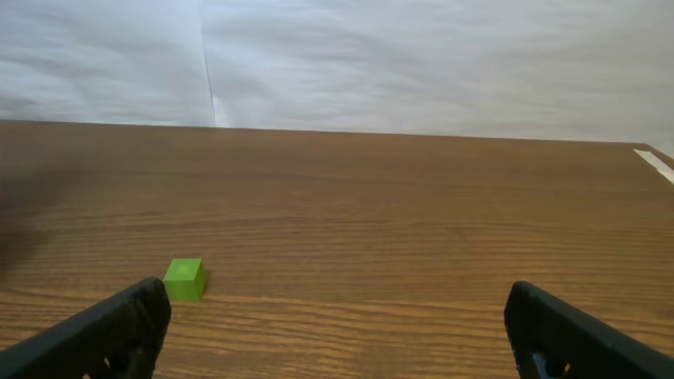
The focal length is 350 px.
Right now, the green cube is 23.9 cm from the gripper tips.
